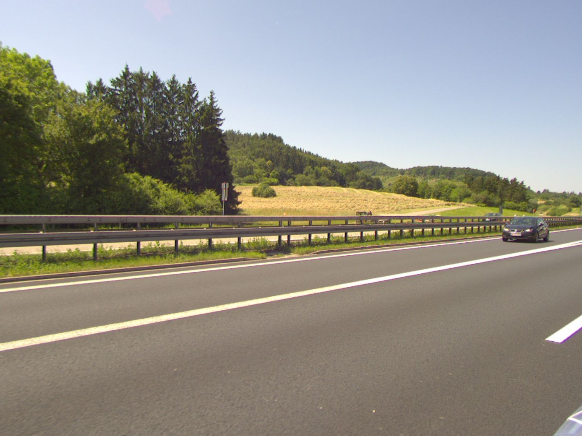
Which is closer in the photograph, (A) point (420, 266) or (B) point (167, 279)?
(B) point (167, 279)

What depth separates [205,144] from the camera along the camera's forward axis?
59.2m

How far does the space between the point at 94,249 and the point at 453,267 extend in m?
10.3

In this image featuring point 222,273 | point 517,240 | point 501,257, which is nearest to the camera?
point 222,273

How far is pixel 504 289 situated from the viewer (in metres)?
8.65

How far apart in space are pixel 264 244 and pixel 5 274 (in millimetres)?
9241

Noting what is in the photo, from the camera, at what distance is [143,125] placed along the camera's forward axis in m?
55.3

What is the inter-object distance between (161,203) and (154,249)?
18.2 m

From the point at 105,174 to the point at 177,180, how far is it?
90.6ft

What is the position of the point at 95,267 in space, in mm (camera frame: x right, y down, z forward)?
(-4964, 1220, 10130)

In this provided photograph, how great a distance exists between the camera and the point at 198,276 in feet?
30.8

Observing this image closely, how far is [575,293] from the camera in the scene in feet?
27.6

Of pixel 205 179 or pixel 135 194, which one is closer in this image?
pixel 135 194

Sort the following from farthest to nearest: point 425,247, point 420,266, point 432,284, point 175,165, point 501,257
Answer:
point 175,165 → point 425,247 → point 501,257 → point 420,266 → point 432,284

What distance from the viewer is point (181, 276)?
9.67 metres

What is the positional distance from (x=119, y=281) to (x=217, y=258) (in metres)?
4.30

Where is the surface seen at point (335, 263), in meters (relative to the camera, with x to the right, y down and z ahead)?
(1.28, 1.31, 12.69)

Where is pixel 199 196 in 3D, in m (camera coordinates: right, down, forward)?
(-12.53, -2.86, 56.19)

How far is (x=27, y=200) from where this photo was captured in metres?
23.8

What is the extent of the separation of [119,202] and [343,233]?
52.4 feet

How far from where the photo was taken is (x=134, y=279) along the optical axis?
9.00 meters

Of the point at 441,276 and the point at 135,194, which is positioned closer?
the point at 441,276

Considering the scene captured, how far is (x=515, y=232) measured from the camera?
24.2 meters
